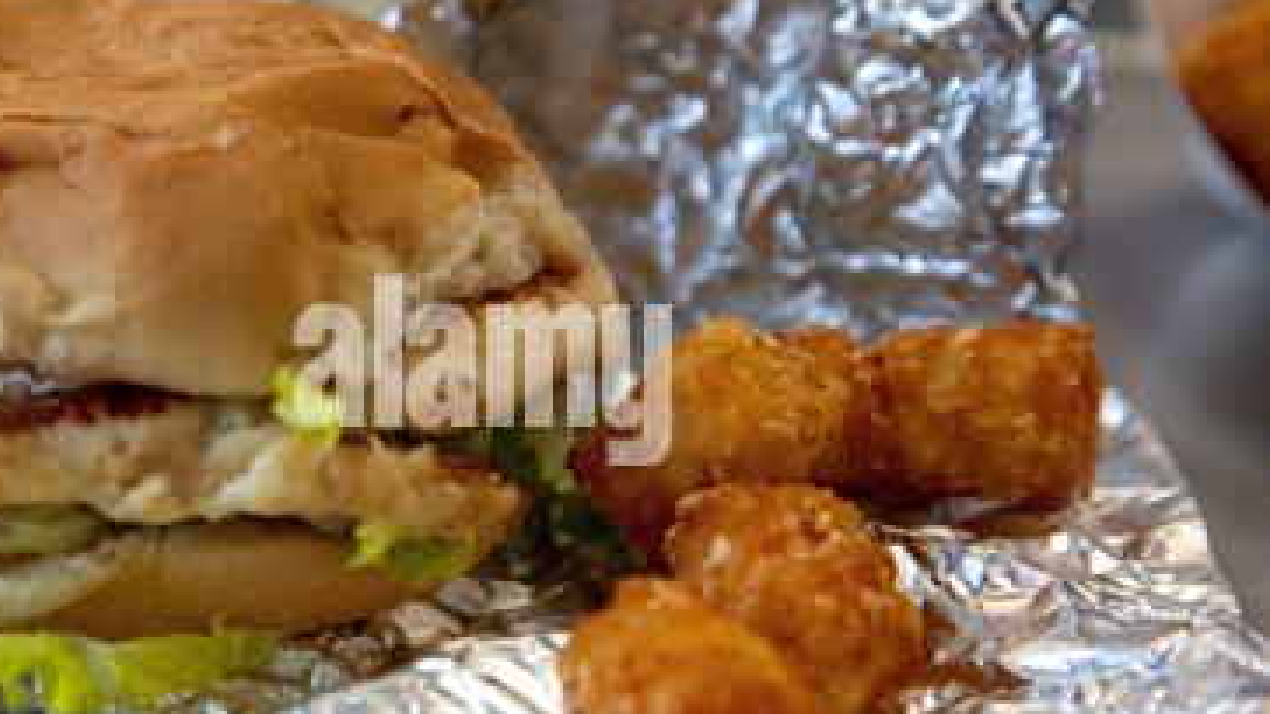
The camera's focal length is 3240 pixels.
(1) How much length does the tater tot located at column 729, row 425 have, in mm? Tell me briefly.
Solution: 39 mm.
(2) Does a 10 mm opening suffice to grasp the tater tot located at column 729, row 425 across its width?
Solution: No
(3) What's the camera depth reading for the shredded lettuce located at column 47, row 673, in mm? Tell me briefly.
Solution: About 378 mm from the camera.
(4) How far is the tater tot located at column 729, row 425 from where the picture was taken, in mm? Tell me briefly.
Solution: About 419 mm.
